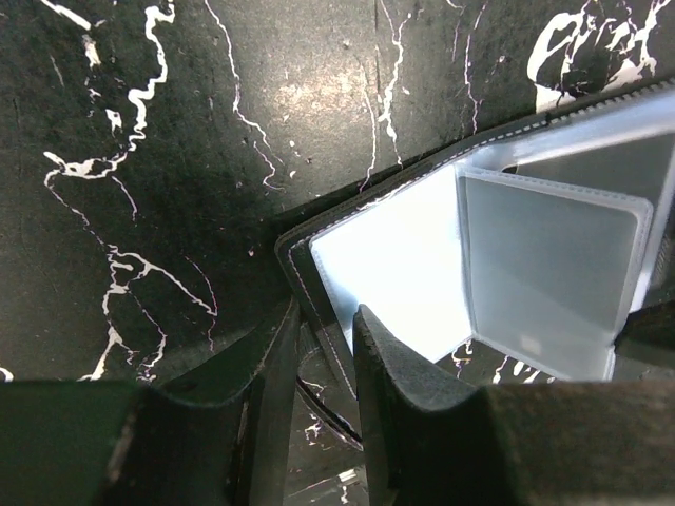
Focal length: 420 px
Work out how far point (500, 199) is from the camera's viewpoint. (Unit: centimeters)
14 cm
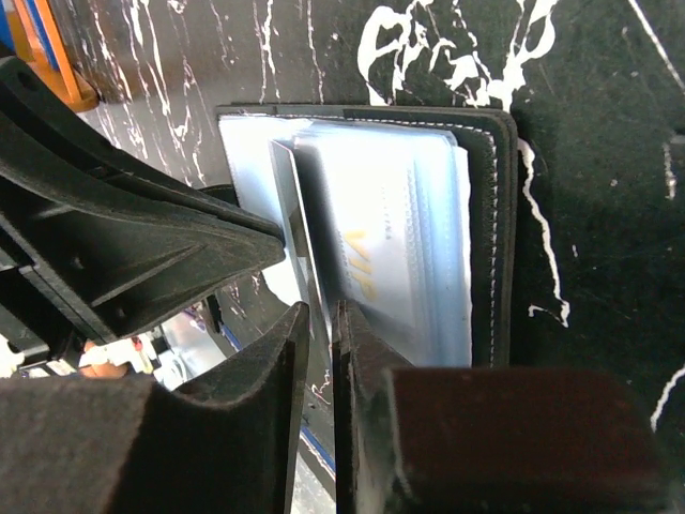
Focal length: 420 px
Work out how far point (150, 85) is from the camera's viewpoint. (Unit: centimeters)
28 cm
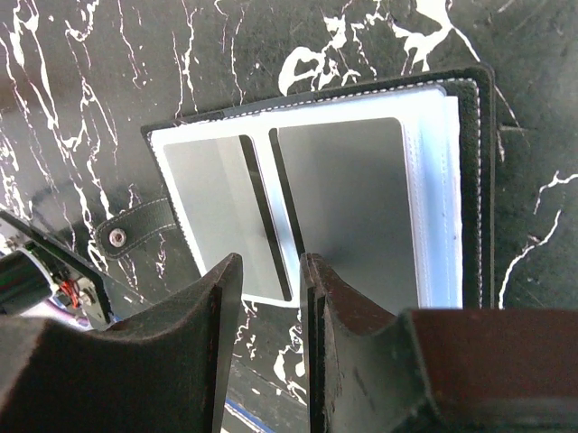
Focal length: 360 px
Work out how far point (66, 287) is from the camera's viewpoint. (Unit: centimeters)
38 cm
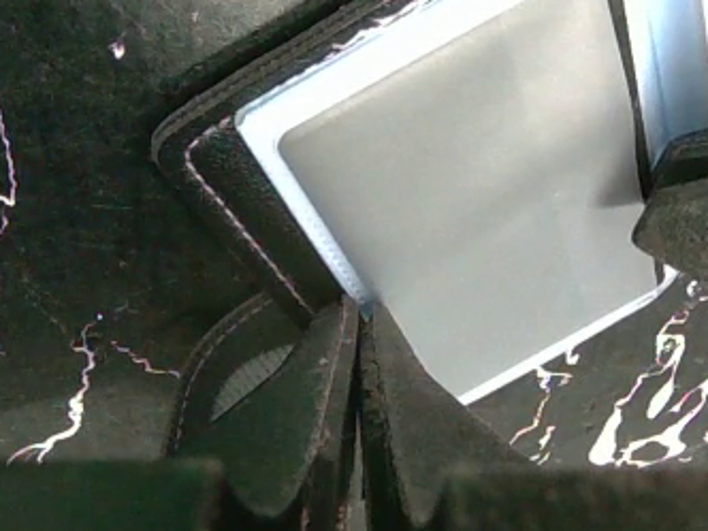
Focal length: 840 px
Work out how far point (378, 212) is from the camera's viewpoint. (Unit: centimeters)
13 cm
